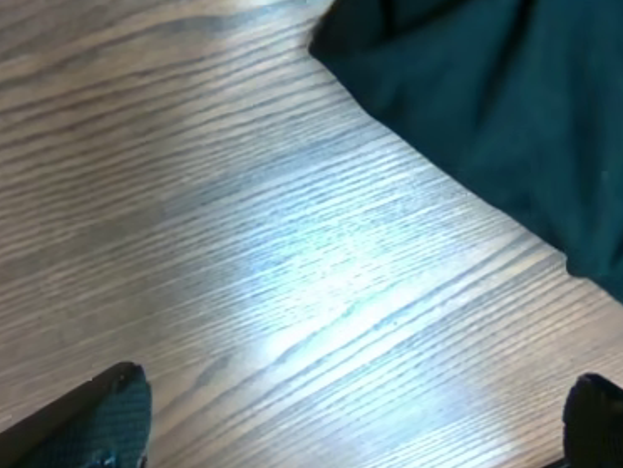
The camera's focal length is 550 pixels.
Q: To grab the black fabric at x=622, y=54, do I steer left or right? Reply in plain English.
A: In the photo, the black fabric at x=622, y=54 is found to the right of the gripper.
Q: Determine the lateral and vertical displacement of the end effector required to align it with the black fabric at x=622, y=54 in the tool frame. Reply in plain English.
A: Aligning the claw with the black fabric at x=622, y=54 in the gripper's own frame takes 4.9 in right and 0.8 in up.
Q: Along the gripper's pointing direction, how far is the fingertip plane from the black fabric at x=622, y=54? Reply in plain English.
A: The forward offset of the black fabric at x=622, y=54 from the gripper's fingertips along the approach axis is 7.5 in.
